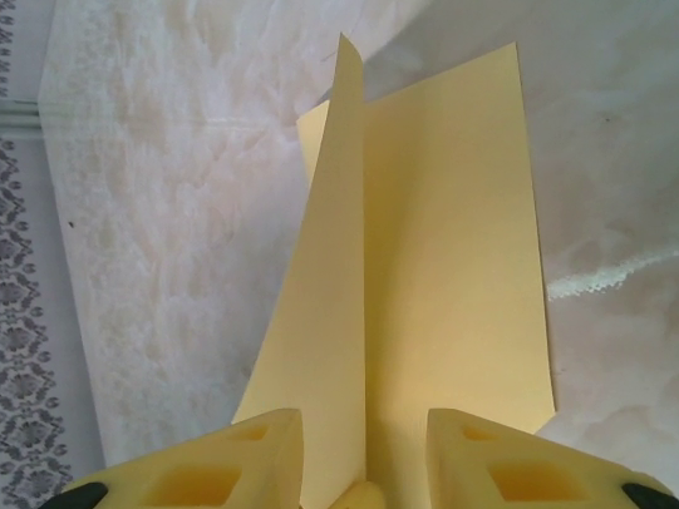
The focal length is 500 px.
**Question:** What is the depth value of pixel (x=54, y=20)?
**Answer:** About 54.5 cm.

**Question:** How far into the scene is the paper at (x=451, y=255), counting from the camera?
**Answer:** About 15.1 cm.

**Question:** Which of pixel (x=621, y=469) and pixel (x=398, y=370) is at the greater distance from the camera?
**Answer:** Pixel (x=398, y=370).

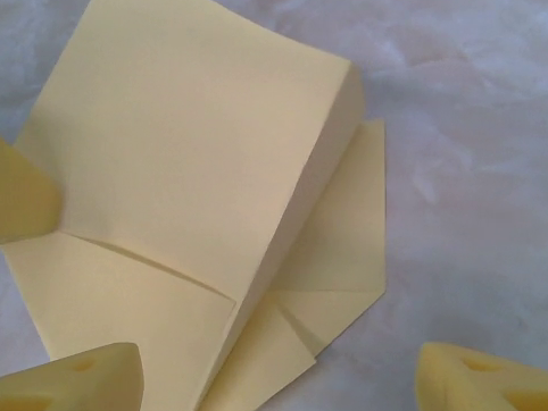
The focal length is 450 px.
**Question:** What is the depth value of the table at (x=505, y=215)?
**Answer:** About 19.9 cm.

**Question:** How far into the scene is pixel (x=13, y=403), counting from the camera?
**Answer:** About 7.1 cm.

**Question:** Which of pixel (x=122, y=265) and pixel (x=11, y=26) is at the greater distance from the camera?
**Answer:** Pixel (x=11, y=26).

